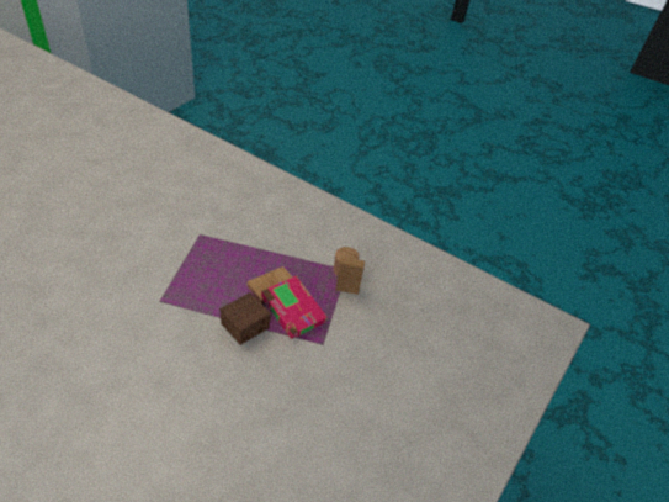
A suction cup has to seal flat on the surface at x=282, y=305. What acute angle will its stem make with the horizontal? 82 deg
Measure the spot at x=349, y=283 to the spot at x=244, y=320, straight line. 23.2 cm
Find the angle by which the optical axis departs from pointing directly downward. 47 deg
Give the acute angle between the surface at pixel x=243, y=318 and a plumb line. 89 deg
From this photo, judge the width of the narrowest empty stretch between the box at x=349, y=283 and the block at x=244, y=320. 16.5 cm
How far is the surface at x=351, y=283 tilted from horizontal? 90 deg
